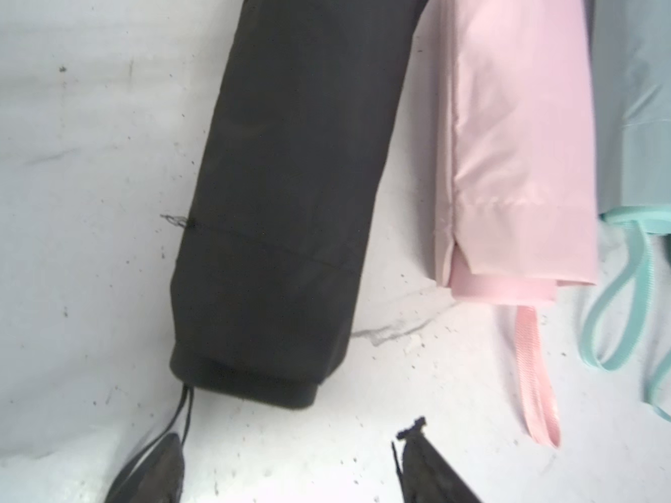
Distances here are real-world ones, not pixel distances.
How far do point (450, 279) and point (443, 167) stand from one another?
4.4 cm

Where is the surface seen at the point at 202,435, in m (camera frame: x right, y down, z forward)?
(-0.052, 0.066, 0.125)

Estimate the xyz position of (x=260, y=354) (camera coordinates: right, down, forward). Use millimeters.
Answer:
(-25, 32, 109)

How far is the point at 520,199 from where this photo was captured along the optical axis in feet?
0.472

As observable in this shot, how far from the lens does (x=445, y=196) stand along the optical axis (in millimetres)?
145

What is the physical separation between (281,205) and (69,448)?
11.0 cm

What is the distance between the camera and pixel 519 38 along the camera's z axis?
0.483ft

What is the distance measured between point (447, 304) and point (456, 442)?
60mm

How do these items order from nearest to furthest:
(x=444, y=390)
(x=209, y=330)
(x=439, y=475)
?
(x=439, y=475), (x=209, y=330), (x=444, y=390)

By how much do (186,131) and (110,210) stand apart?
0.042m

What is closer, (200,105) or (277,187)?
(277,187)

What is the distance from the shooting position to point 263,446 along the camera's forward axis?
0.434 ft

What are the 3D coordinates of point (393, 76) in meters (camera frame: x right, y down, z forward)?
(0.022, -0.064, 0.139)

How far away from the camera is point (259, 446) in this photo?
0.132m

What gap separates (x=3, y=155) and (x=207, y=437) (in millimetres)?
123

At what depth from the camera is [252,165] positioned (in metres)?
0.115

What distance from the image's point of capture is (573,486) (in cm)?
18.4

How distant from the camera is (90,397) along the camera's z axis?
0.369 feet

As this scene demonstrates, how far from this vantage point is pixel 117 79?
0.419 feet

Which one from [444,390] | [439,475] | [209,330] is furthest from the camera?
[444,390]

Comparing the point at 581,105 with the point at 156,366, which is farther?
the point at 581,105

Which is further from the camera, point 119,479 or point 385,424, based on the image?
point 385,424

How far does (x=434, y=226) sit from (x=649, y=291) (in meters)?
0.118
